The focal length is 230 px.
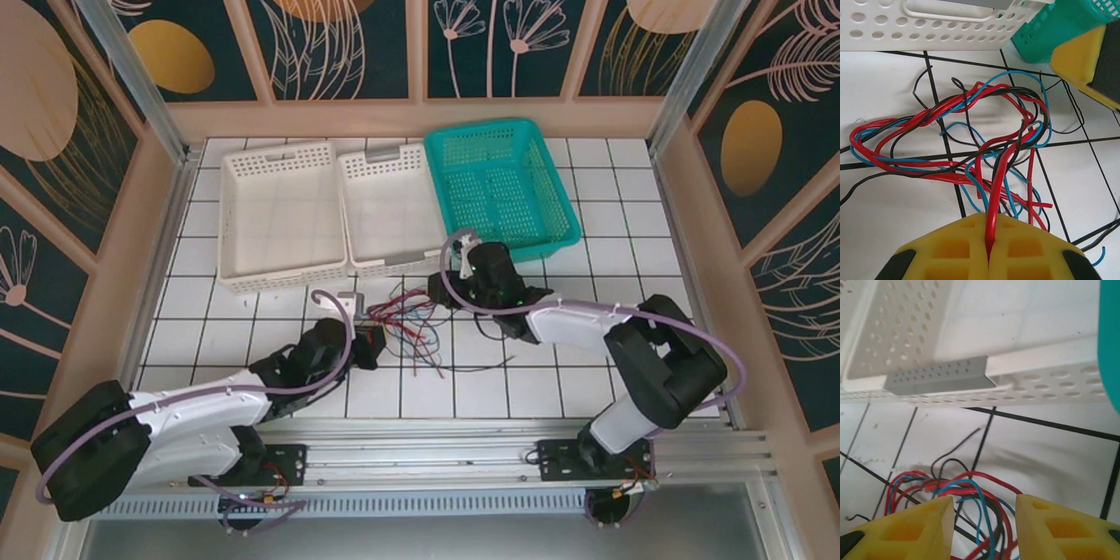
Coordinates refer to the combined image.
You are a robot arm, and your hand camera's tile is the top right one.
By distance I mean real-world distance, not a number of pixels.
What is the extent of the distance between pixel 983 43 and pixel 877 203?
7.32 inches

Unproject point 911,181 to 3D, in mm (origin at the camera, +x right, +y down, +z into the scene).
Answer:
(-49, 30, 165)

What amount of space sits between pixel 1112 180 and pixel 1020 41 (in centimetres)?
20.9

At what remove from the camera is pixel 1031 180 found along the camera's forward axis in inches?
8.29

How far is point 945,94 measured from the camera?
8.32 inches

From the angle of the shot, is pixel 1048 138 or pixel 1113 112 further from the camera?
pixel 1113 112

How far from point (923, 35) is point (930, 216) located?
5.74 inches

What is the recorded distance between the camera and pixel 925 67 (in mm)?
213

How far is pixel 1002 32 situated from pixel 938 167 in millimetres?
156

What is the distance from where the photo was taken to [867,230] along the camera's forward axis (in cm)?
14.0

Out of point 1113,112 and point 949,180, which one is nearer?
point 949,180

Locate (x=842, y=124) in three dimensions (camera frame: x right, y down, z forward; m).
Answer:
(-0.094, -0.011, 0.157)

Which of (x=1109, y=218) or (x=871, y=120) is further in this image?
(x=1109, y=218)

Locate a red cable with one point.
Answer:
(994, 187)

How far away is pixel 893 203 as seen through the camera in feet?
0.503

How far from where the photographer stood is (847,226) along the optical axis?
136 millimetres

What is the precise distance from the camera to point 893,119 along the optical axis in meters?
0.168

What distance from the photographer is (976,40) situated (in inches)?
9.20
